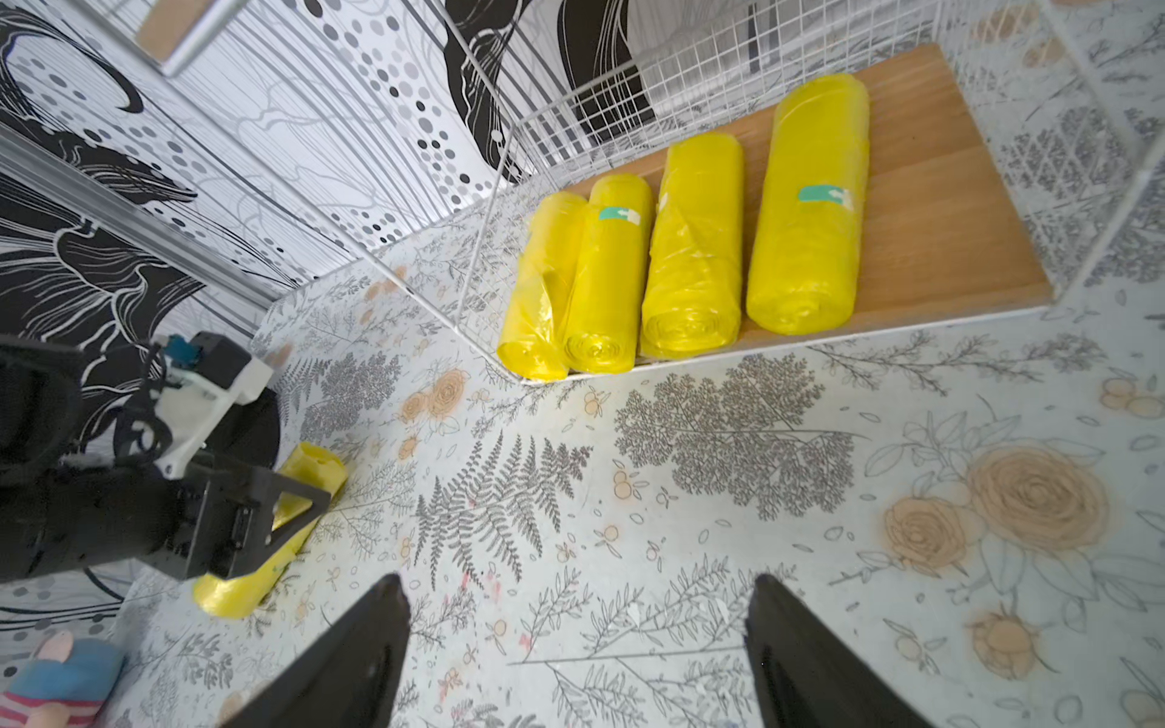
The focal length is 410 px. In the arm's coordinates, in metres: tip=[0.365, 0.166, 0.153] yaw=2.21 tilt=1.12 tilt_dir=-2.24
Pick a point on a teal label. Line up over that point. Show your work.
Teal label: pixel (819, 193)
Spot straight below the gripper: (716, 629)
Offset right in the image ≈ 0.096 m
Offset up in the image ≈ 0.169 m
Image right, in the arm's axes = (cos(yaw), sin(yaw)) = (cos(2.21), sin(2.21)) = (-0.597, 0.803)
Image up, in the arm's axes = (-sin(yaw), cos(yaw)) = (-0.803, -0.597)
Move = offset right × image right + offset up × image up = 0.096 × (-0.597, 0.803) + 0.169 × (-0.803, -0.597) = (-0.193, -0.024) m
Target = tip + move = (0.365, 0.166) + (-0.193, -0.024) = (0.172, 0.142) m
Distance to move = √((-0.193)² + (-0.024)²) = 0.194 m
Already lined up (within 0.02 m)? 0.194 ≥ 0.02, so no
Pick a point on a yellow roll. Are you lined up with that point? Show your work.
Yellow roll: pixel (807, 251)
Spot straight below the gripper: (716, 629)
Offset right in the image ≈ 0.083 m
Offset up in the image ≈ 0.142 m
Image right, in the arm's axes = (cos(yaw), sin(yaw)) = (cos(2.21), sin(2.21)) = (-0.597, 0.803)
Image up, in the arm's axes = (-sin(yaw), cos(yaw)) = (-0.803, -0.597)
Move = offset right × image right + offset up × image up = 0.083 × (-0.597, 0.803) + 0.142 × (-0.803, -0.597) = (-0.164, -0.018) m
Target = tip + move = (0.365, 0.166) + (-0.164, -0.018) = (0.201, 0.148) m
Distance to move = √((-0.164)² + (-0.018)²) = 0.165 m
Lined up (within 0.02 m)? 0.165 ≥ 0.02, so no
